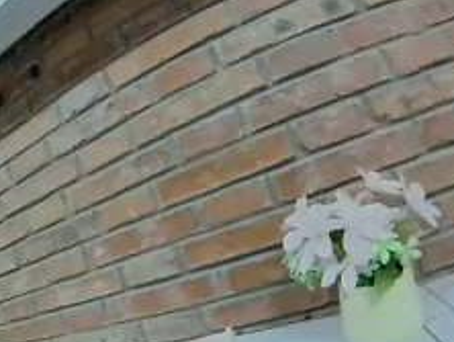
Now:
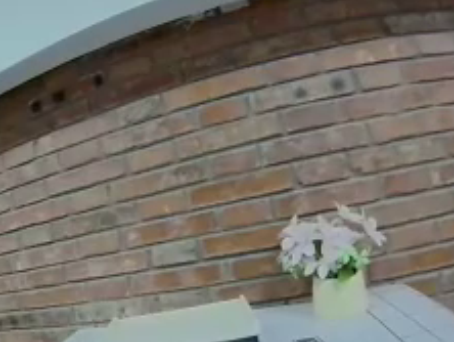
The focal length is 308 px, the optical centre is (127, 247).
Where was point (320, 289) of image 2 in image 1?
[348, 305]
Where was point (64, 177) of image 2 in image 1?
[17, 191]
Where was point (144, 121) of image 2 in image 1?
[90, 108]
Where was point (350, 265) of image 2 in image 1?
[392, 262]
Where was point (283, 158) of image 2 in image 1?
[274, 118]
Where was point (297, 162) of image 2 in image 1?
[295, 120]
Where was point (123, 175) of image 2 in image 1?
[77, 178]
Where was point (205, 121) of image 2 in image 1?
[163, 90]
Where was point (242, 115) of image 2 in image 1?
[209, 72]
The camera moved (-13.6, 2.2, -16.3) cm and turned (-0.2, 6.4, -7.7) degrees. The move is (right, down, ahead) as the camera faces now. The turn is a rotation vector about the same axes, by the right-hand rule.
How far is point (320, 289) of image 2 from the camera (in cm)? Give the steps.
In image 1: (348, 305)
Lens distortion: too large to triangulate
Depth ≈ 51.9 cm
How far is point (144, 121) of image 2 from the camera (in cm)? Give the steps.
In image 1: (90, 108)
Lens distortion: too large to triangulate
Depth ≈ 71.3 cm
